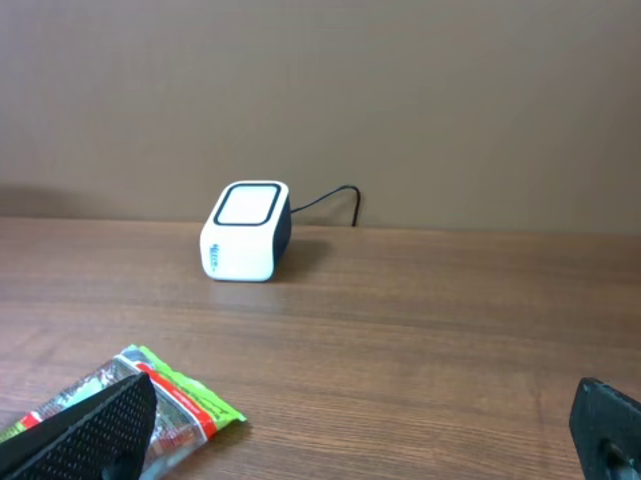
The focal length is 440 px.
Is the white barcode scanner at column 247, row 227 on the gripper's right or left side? Left.
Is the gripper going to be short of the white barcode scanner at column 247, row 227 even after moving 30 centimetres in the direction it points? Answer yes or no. Yes.
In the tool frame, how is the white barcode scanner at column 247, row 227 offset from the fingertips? Left: 13.7 centimetres, down: 12.6 centimetres, forward: 39.0 centimetres.
